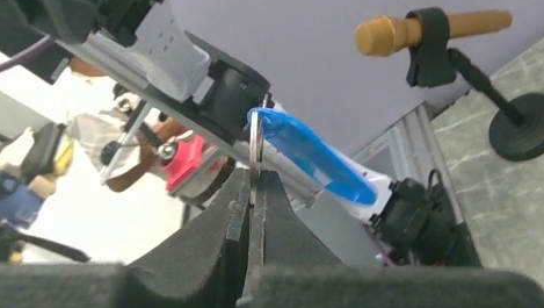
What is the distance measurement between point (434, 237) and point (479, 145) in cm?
18.2

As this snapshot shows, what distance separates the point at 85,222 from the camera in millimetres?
2921

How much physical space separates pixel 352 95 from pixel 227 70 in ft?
1.240

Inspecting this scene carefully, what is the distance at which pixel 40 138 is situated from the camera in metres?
3.115

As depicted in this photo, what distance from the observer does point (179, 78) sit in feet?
1.735

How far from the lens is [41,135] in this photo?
3.136 m

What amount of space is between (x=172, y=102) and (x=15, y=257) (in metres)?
2.330

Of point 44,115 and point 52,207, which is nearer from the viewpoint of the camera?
point 52,207

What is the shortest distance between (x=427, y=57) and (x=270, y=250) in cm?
58.0

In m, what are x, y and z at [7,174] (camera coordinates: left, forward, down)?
(1.478, 2.824, 0.114)

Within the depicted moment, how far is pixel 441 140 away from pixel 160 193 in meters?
2.811

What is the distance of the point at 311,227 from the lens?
100.9 centimetres

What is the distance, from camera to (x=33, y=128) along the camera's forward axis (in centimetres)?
316.4

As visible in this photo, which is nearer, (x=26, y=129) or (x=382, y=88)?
(x=382, y=88)

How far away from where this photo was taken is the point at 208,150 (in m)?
1.611

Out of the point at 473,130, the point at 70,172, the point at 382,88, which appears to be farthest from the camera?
the point at 70,172

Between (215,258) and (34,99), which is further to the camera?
(34,99)

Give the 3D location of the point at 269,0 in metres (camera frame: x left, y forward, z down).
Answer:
(0.004, 0.791, -0.246)

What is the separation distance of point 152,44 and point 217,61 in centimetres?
15.2

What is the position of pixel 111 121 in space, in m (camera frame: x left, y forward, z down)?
(0.461, 1.449, -0.095)

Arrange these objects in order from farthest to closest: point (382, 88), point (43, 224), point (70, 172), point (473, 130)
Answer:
1. point (70, 172)
2. point (43, 224)
3. point (382, 88)
4. point (473, 130)

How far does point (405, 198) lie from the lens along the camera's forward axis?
642 mm

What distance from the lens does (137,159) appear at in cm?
156.5
